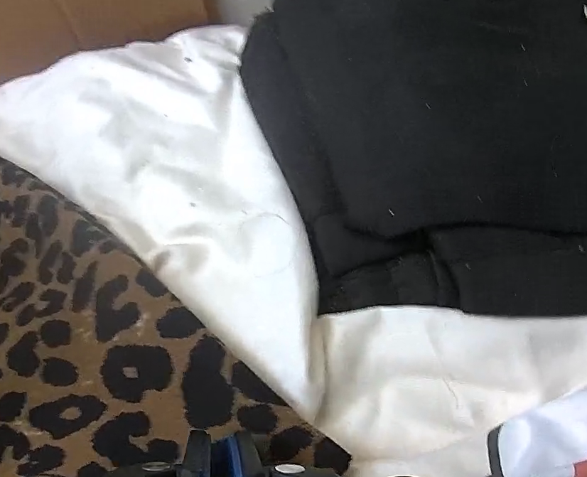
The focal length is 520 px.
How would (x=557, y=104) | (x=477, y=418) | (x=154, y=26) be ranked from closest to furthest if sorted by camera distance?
(x=477, y=418), (x=557, y=104), (x=154, y=26)

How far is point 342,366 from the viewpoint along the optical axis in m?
0.20

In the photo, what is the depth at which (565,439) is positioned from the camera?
0.534 feet

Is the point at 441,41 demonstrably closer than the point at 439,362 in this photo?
No

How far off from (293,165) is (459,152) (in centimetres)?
8.2

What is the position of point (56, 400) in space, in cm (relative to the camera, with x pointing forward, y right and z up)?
(19.5, -9.8, -6.6)

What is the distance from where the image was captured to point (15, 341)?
0.22 metres

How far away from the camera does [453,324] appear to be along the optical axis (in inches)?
8.07

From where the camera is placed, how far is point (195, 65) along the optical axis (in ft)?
1.18

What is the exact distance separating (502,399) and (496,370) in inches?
0.49

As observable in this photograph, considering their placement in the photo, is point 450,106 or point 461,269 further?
point 450,106

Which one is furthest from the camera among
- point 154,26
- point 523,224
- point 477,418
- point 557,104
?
point 154,26

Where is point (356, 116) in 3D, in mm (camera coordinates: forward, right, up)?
(257, 32, 61)

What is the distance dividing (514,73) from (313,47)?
4.62 inches

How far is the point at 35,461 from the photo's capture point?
0.575 ft

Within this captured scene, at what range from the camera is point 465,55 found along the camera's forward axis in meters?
0.27

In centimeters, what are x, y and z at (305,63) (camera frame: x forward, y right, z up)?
(29.8, 0.9, 10.3)

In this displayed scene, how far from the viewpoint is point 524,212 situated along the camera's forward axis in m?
0.21

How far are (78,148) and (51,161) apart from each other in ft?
0.07

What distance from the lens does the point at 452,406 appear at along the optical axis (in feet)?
0.61

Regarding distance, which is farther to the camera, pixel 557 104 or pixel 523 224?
pixel 557 104

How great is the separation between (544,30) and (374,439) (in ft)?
0.87

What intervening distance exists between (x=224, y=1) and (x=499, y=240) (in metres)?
0.32
